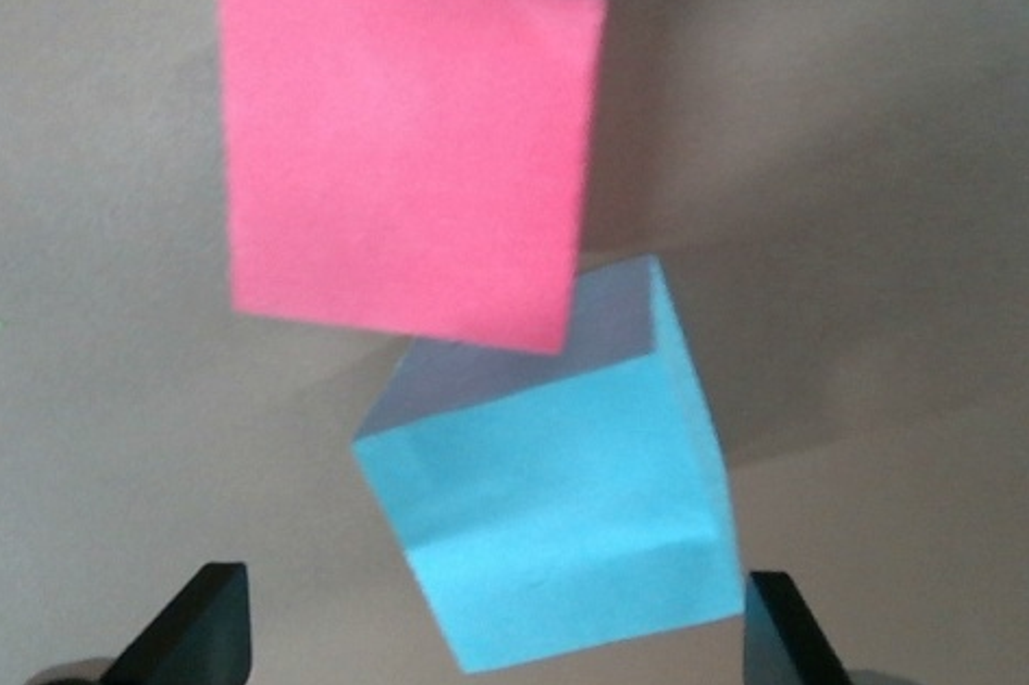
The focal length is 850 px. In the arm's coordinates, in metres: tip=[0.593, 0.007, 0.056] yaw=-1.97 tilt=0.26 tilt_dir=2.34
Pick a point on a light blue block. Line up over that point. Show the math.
Light blue block: pixel (551, 488)
Where the gripper would land: (501, 601)
Offset right in the picture ≈ 0.011 m
Offset up in the picture ≈ 0.026 m
Picture right, in the arm's axes = (cos(yaw), sin(yaw)) = (cos(-1.97), sin(-1.97)) = (-0.389, -0.921)
Picture up, in the arm's axes = (-sin(yaw), cos(yaw)) = (0.921, -0.389)
Move = offset right × picture right + offset up × picture up = 0.011 × (-0.389, -0.921) + 0.026 × (0.921, -0.389) = (0.020, -0.020) m
Target = tip + move = (0.593, 0.007) + (0.020, -0.020) = (0.613, -0.013) m
Distance to move = √(0.020² + (-0.020)²) = 0.028 m
Lined up before moving (within 0.02 m)? 0.028 ≥ 0.02, so no
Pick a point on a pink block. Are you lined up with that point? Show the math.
Pink block: pixel (410, 111)
Where the gripper would land: (501, 601)
Offset right in the picture ≈ -0.010 m
Offset up in the picture ≈ 0.097 m
Picture right, in the arm's axes = (cos(yaw), sin(yaw)) = (cos(-1.97), sin(-1.97)) = (-0.389, -0.921)
Picture up, in the arm's axes = (-sin(yaw), cos(yaw)) = (0.921, -0.389)
Move = offset right × picture right + offset up × picture up = -0.010 × (-0.389, -0.921) + 0.097 × (0.921, -0.389) = (0.093, -0.029) m
Target = tip + move = (0.593, 0.007) + (0.093, -0.029) = (0.686, -0.022) m
Distance to move = √(0.093² + (-0.029)²) = 0.097 m
Lined up (within 0.02 m)? 0.097 ≥ 0.02, so no
